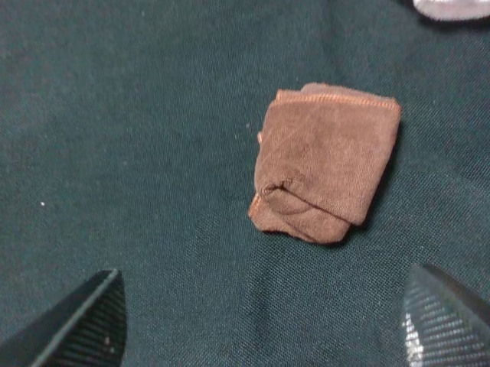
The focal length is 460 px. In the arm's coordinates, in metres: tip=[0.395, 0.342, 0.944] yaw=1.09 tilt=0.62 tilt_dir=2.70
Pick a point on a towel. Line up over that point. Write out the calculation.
Towel: pixel (327, 137)
Spot straight below the gripper: (262, 292)
Offset right in the picture ≈ 0.046 m
Offset up in the picture ≈ 0.104 m
Picture right, in the arm's axes = (cos(yaw), sin(yaw)) = (cos(1.09), sin(1.09)) = (0.462, 0.887)
Picture up, in the arm's axes = (-sin(yaw), cos(yaw)) = (-0.887, 0.462)
Move = offset right × picture right + offset up × picture up = 0.046 × (0.462, 0.887) + 0.104 × (-0.887, 0.462) = (-0.071, 0.089) m
Target = tip + move = (0.395, 0.342) + (-0.071, 0.089) = (0.324, 0.431) m
Length of the move = √((-0.071)² + 0.089²) = 0.114 m
Lined up to begin with (within 0.02 m)? 0.114 ≥ 0.02, so no
